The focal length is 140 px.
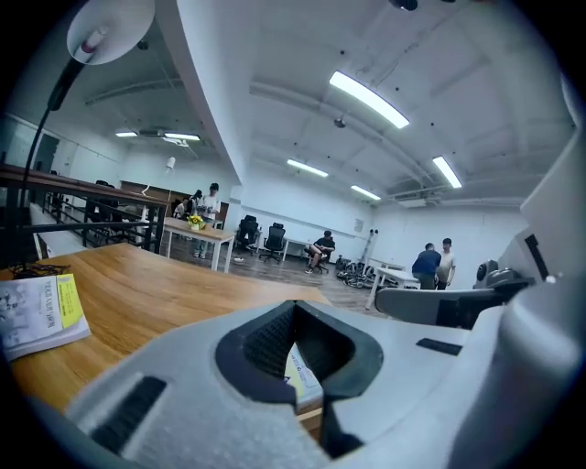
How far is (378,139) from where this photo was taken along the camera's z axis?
2488 millimetres

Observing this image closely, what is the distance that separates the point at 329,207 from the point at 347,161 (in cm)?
205.3

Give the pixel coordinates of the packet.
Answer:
(300, 377)

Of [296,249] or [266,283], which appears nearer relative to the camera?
[266,283]

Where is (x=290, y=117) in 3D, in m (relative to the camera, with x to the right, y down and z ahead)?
(-0.043, -2.675, 2.635)

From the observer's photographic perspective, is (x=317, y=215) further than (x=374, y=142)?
Yes

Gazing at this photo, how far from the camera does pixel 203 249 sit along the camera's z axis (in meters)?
2.872

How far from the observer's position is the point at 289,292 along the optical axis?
1.845ft

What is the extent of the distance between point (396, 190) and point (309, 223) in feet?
11.639

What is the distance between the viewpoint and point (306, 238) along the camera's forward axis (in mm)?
5458

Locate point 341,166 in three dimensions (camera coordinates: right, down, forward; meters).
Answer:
(1.603, -2.206, 4.104)

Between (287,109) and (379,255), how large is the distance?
6206mm

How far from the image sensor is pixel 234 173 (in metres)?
3.401

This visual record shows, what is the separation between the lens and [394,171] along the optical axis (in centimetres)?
345.2

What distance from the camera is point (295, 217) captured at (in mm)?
5249

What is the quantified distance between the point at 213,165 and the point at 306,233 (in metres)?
4.325

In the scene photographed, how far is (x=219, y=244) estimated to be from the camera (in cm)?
141.3

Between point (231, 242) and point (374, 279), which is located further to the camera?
point (374, 279)
